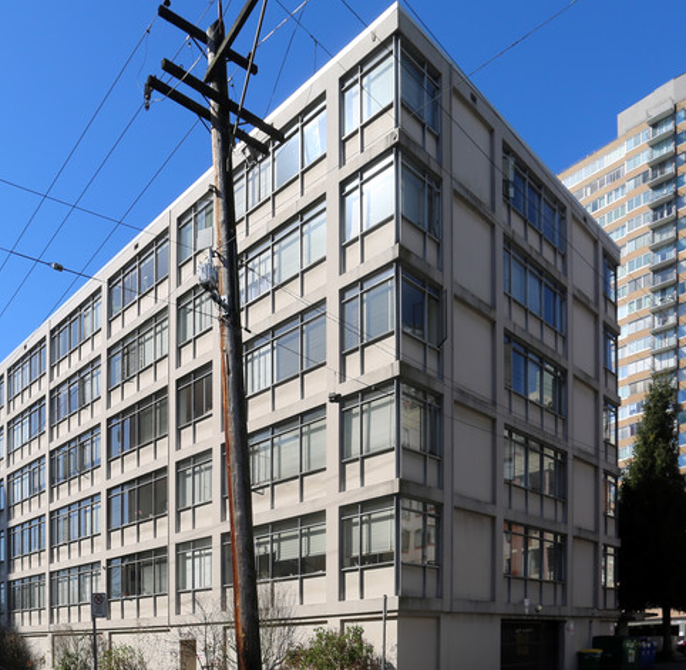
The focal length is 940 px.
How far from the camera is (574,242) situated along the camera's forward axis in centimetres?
3558

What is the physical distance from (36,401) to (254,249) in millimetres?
24153

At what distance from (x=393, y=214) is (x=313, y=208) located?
3.69m

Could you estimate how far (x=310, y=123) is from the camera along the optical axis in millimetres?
27202

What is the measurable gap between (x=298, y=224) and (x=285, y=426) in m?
5.82

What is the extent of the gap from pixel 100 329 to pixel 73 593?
11971 mm

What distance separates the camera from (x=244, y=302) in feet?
96.9

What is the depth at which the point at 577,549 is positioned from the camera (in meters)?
33.4

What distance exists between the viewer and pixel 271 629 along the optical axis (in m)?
24.4

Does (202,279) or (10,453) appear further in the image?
(10,453)

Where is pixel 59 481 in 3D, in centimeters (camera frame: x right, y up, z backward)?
(-1366, -705, -4434)

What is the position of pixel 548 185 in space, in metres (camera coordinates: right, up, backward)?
(7.17, 5.21, -33.49)

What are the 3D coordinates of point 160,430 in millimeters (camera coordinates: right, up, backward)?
(-6742, -3511, -34217)

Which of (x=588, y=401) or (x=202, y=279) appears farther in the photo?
(x=588, y=401)

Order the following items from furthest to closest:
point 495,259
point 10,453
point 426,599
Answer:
1. point 10,453
2. point 495,259
3. point 426,599

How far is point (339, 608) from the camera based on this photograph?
23043 mm

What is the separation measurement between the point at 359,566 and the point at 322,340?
20.2ft

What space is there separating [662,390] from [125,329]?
2786cm

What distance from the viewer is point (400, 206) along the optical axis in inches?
926

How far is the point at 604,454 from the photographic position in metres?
36.3

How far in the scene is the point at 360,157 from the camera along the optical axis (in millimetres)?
24720

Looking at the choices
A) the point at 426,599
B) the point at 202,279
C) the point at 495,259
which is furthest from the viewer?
the point at 495,259

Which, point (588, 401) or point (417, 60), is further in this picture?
point (588, 401)
